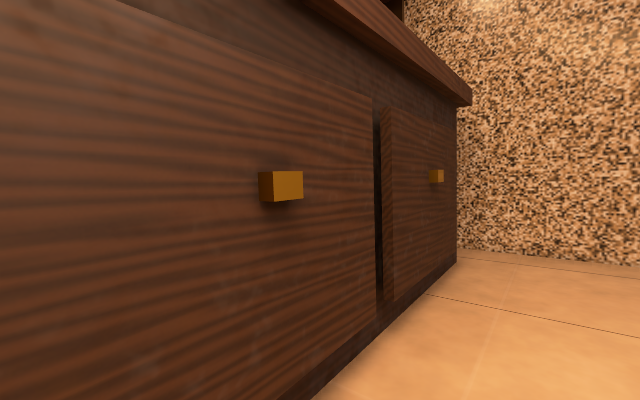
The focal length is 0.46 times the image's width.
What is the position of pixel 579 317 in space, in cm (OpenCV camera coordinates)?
(78.5, 35.5, 92.5)

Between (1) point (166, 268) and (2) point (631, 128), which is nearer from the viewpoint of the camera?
(1) point (166, 268)

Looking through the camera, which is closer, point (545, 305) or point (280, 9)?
point (280, 9)

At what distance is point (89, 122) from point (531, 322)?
3.705ft

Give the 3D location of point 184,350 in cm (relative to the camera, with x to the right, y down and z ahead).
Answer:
(-15.2, 16.9, 34.3)

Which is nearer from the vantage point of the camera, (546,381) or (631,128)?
(546,381)

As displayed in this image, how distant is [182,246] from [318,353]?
0.33 meters

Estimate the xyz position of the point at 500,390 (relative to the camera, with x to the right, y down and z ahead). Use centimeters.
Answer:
(37.1, 39.2, 62.9)

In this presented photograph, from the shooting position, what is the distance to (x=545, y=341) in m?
0.80

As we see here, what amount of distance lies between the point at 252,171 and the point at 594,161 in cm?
170.5

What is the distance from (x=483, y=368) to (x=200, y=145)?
2.511 feet

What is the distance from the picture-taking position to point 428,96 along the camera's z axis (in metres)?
1.16

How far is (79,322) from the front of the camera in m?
0.27

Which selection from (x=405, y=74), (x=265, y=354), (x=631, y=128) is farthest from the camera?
(x=631, y=128)

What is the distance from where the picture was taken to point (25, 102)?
0.24m

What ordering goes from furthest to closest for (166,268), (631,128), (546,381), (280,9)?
(631,128) → (546,381) → (280,9) → (166,268)

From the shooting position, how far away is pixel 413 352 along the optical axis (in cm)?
77.3

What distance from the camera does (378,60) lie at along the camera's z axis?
82.8cm

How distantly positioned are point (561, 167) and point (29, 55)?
1.89m

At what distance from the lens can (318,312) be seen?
0.54 metres

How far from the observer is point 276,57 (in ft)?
1.73

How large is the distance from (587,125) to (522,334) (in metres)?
1.16

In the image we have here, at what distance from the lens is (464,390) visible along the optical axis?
2.076 ft
